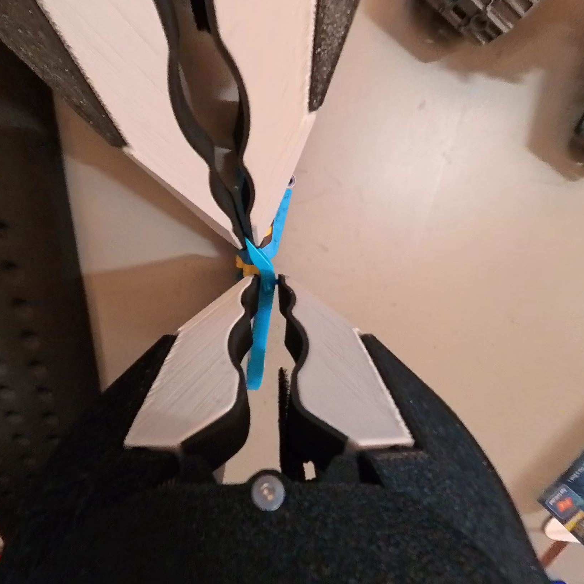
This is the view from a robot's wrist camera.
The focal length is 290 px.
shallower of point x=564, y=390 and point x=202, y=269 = point x=202, y=269
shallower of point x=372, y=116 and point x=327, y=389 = point x=327, y=389
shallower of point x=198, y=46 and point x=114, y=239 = point x=198, y=46
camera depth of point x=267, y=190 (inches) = 4.3
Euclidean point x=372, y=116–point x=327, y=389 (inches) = 6.0
